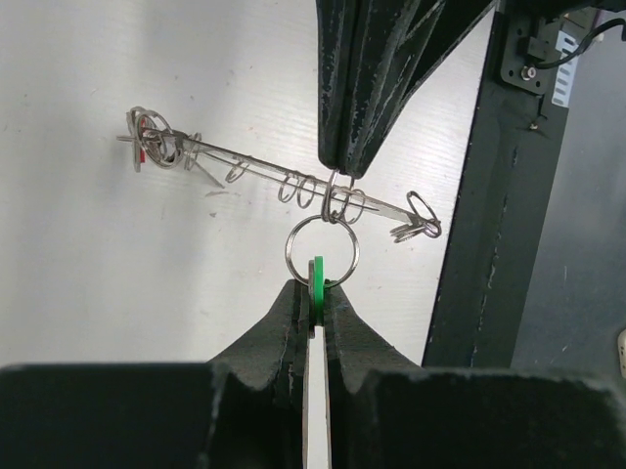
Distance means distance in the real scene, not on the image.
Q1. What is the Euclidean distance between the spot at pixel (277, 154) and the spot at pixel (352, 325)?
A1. 0.260 metres

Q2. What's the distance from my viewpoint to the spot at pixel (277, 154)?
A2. 0.342 metres

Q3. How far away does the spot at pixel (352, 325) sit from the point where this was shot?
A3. 0.099 metres

